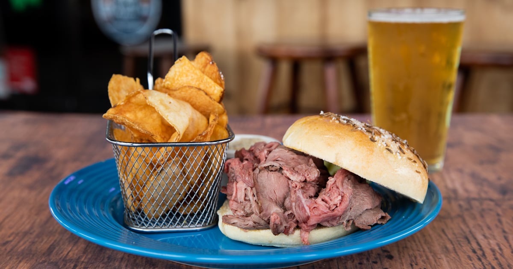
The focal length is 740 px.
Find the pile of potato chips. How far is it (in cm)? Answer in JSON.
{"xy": [169, 124], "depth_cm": 52.9}
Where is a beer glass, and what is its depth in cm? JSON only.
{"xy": [415, 74], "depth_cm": 64.9}
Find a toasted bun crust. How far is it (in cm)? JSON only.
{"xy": [361, 151], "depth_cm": 49.5}
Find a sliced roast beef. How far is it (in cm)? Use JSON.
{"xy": [295, 193], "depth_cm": 49.3}
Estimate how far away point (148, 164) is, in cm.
51.4
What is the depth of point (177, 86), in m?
0.555
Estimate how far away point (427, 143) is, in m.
0.660
